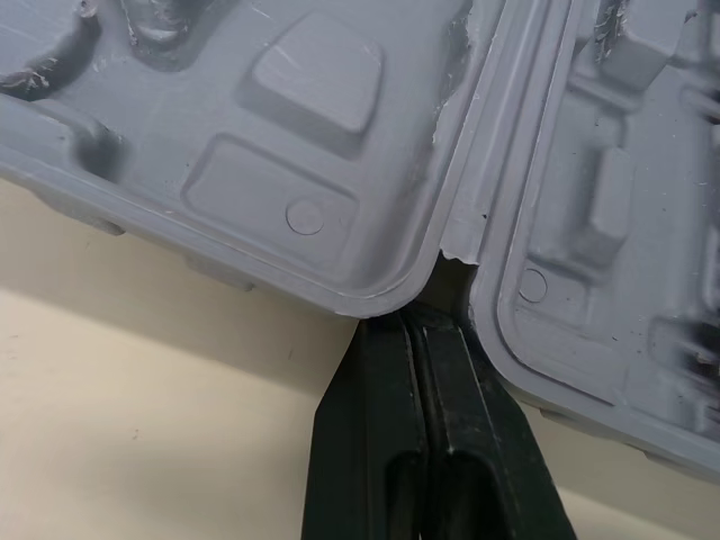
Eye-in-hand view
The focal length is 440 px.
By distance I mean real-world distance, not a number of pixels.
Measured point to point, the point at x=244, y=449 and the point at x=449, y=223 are 5.8 centimeters apart.
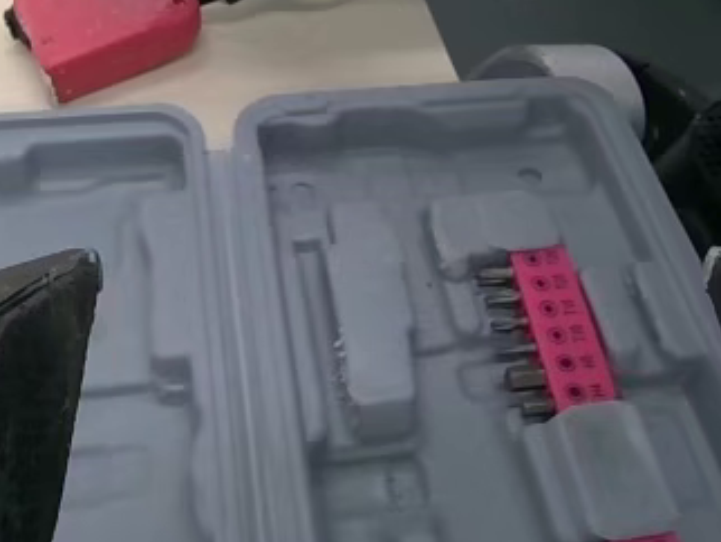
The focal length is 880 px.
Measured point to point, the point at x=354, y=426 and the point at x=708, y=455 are 8.6 centimeters apart.
